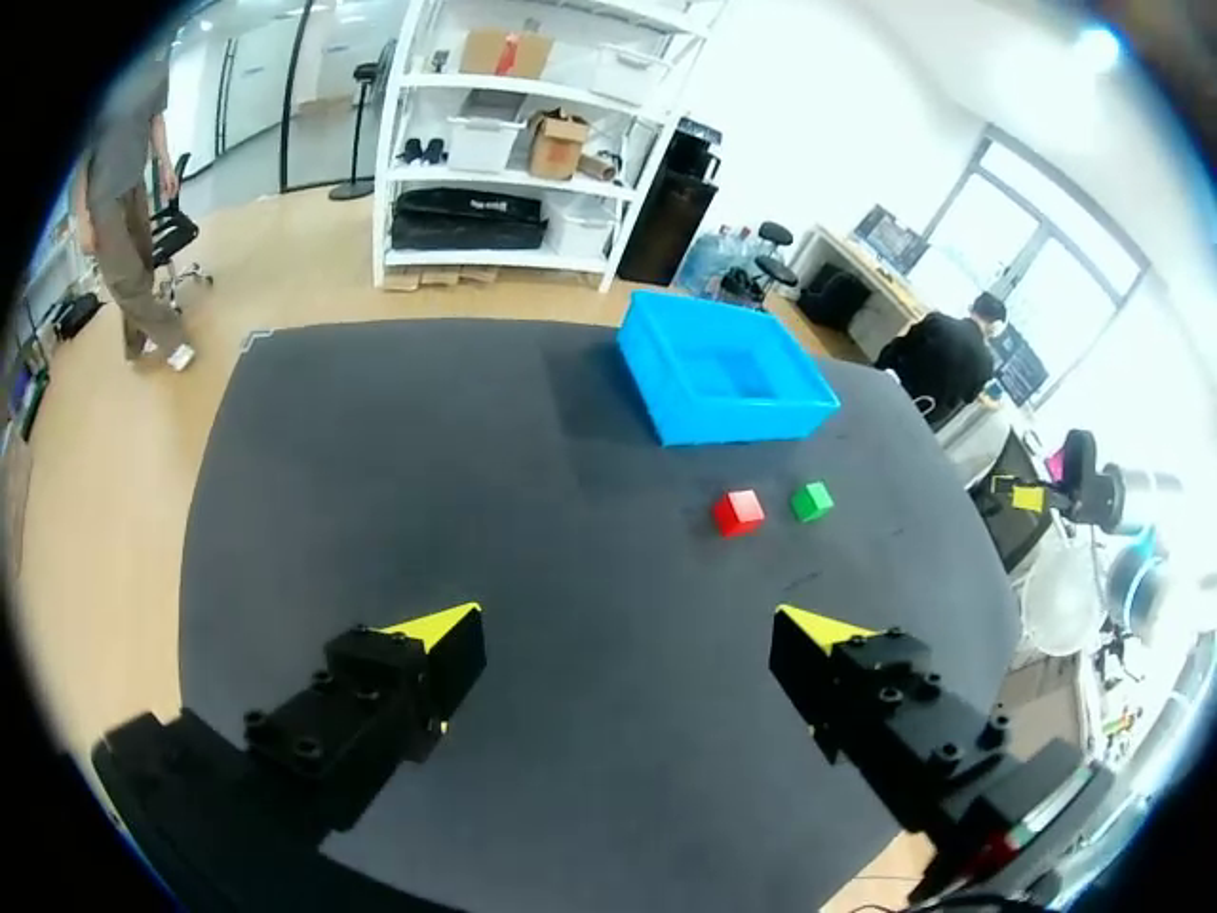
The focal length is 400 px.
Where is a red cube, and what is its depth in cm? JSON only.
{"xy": [736, 512], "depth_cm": 33.1}
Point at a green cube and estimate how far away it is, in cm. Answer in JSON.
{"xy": [812, 503], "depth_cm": 37.6}
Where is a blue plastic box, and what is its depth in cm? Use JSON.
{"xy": [719, 371], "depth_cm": 48.7}
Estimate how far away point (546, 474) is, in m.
0.320
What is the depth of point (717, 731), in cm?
23.9
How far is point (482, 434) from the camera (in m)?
0.322
